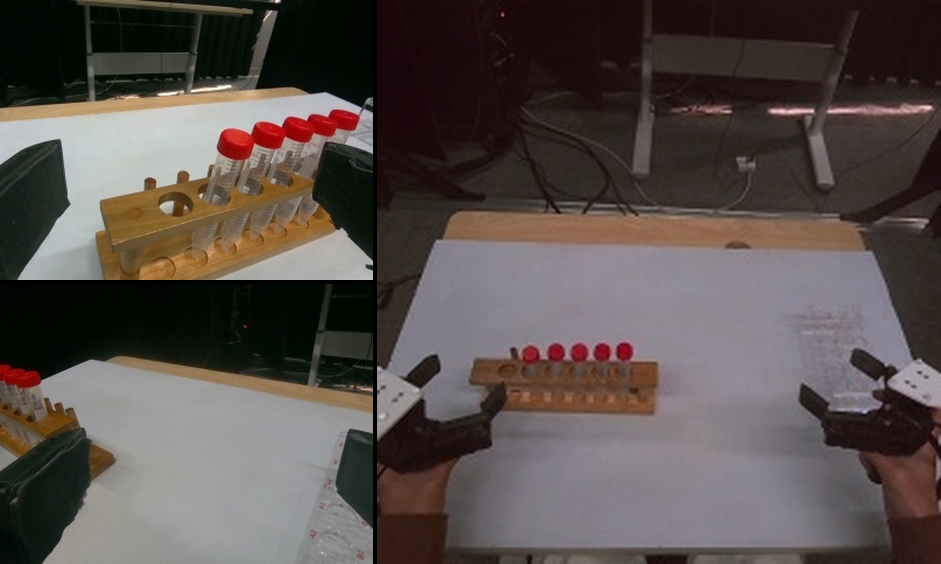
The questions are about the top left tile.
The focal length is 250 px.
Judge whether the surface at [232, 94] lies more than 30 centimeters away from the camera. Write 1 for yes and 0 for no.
1
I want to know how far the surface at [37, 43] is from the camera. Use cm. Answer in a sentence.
It's roughly 146.9 centimeters from the lens.
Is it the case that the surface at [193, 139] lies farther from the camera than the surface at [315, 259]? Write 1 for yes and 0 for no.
1
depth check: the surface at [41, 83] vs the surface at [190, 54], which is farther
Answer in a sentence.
My answer is the surface at [190, 54].
